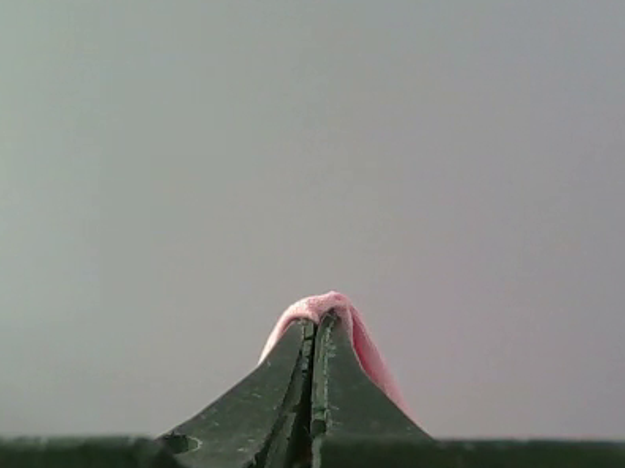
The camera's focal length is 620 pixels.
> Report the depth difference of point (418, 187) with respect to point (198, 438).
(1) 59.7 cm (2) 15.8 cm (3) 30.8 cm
1
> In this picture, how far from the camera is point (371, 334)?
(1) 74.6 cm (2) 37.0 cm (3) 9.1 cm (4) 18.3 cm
1
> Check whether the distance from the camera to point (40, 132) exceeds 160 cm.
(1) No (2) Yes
1
